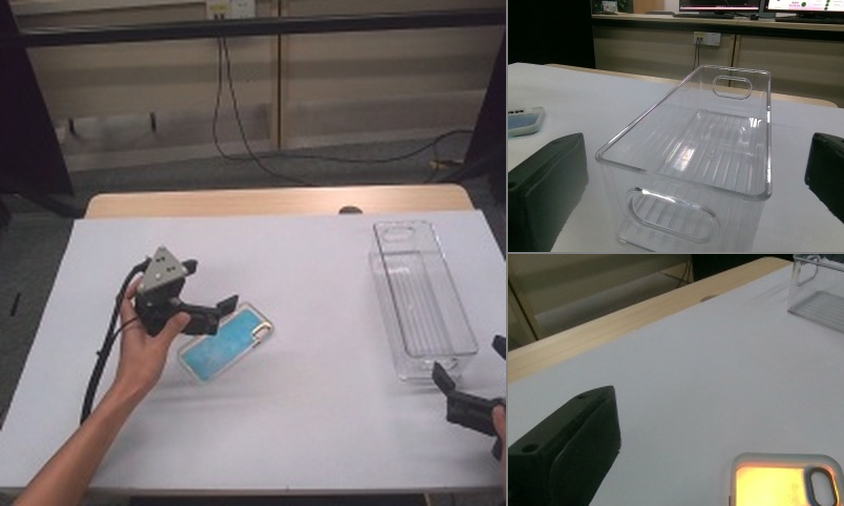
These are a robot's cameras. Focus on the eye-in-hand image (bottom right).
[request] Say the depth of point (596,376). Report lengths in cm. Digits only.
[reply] 29.2
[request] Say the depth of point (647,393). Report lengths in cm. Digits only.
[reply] 26.7
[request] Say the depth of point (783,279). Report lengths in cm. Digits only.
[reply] 44.6
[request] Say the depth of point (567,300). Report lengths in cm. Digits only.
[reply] 143.5
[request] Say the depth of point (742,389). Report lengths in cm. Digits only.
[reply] 25.8
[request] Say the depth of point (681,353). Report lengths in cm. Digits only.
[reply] 31.0
